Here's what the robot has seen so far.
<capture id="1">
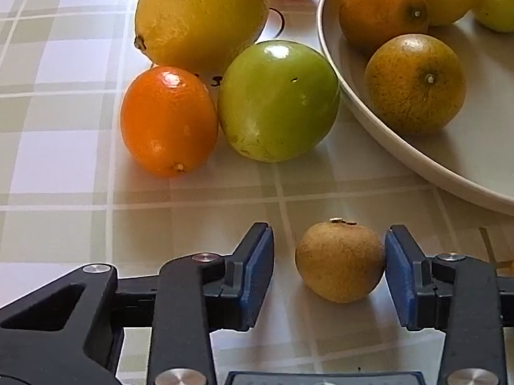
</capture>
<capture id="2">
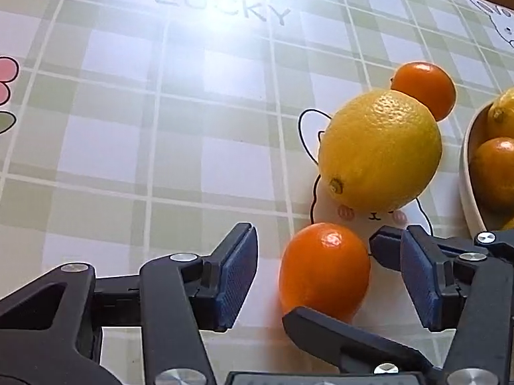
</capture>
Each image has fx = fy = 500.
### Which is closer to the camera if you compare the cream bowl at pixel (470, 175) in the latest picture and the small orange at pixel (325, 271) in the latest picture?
Should be the small orange.

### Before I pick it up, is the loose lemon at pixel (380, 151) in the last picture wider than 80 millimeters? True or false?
False.

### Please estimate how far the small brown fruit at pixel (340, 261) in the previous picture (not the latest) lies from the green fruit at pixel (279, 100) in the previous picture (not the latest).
That's roughly 60 millimeters.

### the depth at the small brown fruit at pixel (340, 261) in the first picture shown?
The depth is 139 millimeters.

